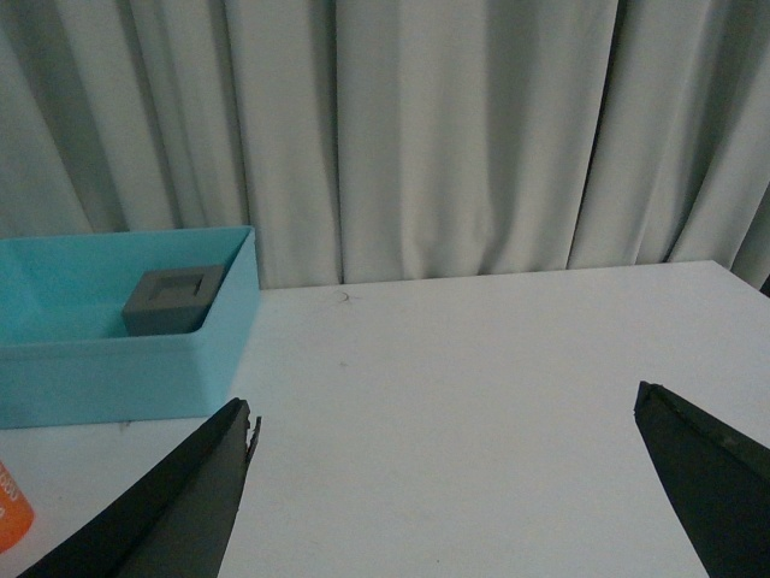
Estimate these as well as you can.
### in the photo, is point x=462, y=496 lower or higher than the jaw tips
lower

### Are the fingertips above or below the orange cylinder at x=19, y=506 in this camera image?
above

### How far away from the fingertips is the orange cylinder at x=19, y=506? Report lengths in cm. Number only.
40.2

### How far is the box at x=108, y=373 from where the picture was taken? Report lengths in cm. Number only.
42.1

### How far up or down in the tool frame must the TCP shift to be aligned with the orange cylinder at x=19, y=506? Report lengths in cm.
24.4 down

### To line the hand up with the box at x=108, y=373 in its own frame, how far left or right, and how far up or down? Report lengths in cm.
25.4 to the left, 20.2 down

